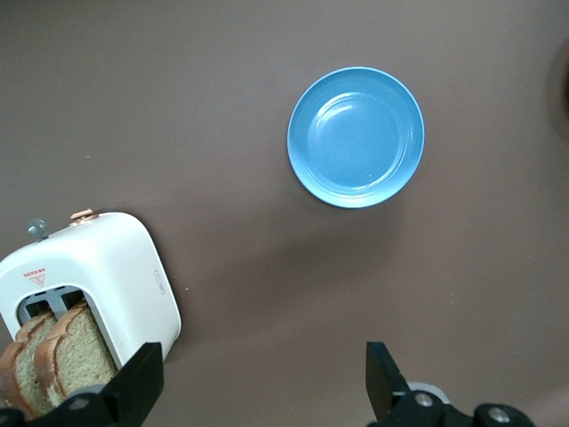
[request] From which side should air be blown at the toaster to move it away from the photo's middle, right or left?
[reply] Right.
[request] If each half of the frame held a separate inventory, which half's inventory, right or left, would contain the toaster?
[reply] Left.
